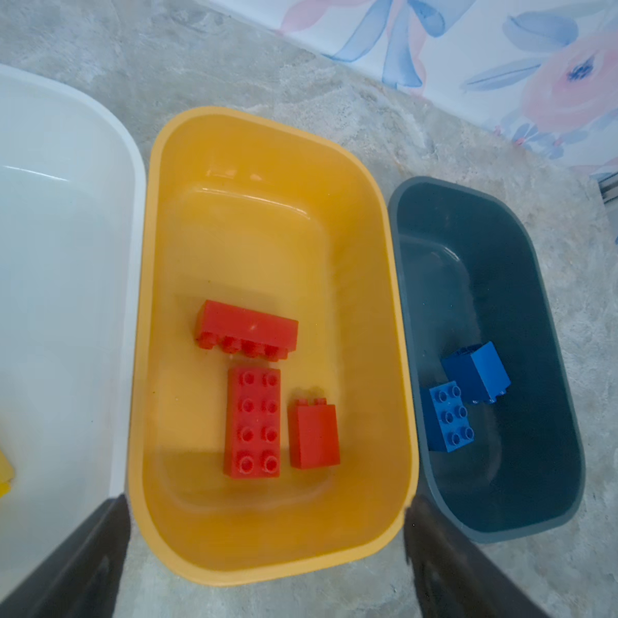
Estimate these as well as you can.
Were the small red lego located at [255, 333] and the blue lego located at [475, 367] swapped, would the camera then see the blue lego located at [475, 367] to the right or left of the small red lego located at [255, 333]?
Left
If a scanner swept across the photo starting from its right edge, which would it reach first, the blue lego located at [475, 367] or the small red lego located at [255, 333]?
The blue lego
